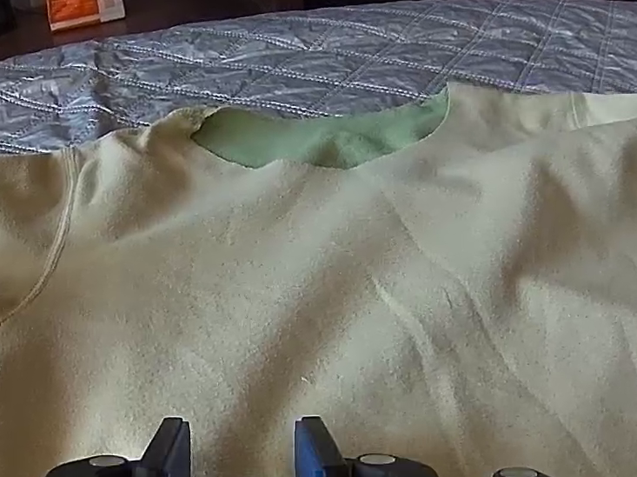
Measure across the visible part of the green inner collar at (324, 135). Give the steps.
Physical span ≈ 12.8 cm
Endpoints: (198, 144), (437, 127)
Span in the image = sqrt((437 - 198)^2 + (144 - 127)^2) = 240 px
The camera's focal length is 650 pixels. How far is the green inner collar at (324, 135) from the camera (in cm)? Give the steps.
Distance from the camera = focal length * physical span / span in the image = 650 * 12.8 / 240 = 34.7 cm
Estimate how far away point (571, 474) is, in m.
0.160
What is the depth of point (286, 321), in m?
0.215
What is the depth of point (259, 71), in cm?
41.7
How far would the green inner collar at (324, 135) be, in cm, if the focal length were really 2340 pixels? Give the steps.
Distance from the camera = focal length * physical span / span in the image = 2340 * 12.8 / 240 = 124.8 cm
